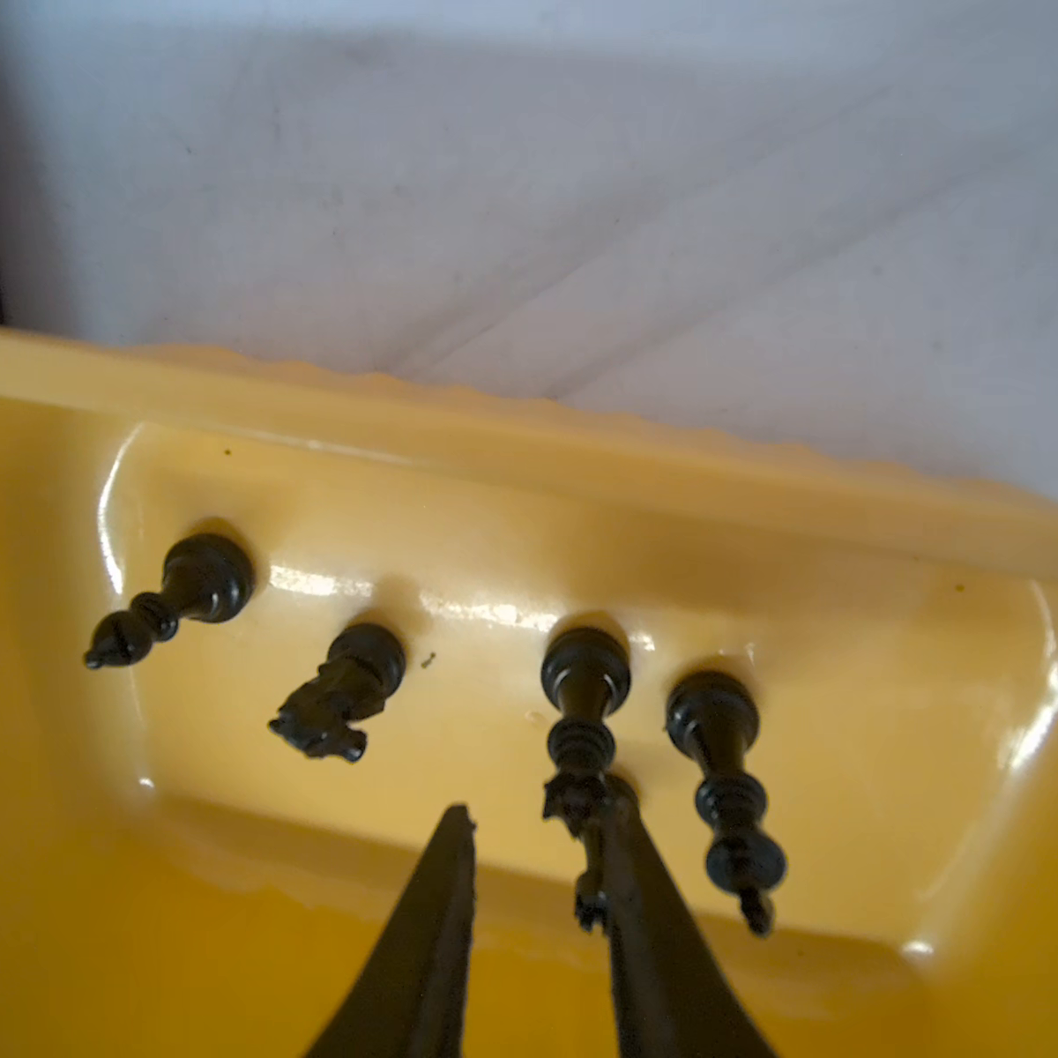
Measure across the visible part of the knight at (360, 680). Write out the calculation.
Actual span ≈ 3.0 cm
Edge pixels: (303, 753), (396, 636)
Span in pixels = √((396 − 303)² + (753 − 636)²) = 149 px
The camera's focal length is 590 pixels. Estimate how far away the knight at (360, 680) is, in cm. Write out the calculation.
Distance = focal length × actual span ÷ span in pixels = 590 × 3.0 ÷ 149 = 11.9 cm
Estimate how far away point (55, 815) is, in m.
0.143
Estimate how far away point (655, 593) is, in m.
0.126
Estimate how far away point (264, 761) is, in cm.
15.6
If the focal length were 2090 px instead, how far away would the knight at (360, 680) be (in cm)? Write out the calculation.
Distance = focal length × actual span ÷ span in pixels = 2090 × 3.0 ÷ 149 = 42.1 cm
